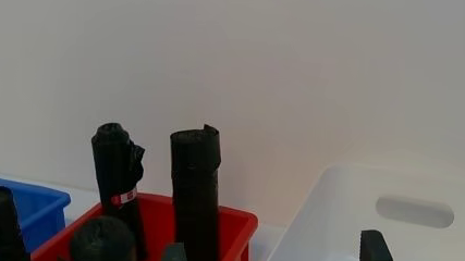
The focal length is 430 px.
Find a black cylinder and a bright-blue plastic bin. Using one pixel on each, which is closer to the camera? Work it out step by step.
Black cylinder: at (196, 159), depth: about 40.1 cm
Bright-blue plastic bin: at (39, 204), depth: about 49.1 cm
Depths: 40.1 < 49.1
Closer to the camera: black cylinder
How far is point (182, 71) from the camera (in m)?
0.531
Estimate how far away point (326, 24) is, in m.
0.460
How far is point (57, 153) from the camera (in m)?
0.630
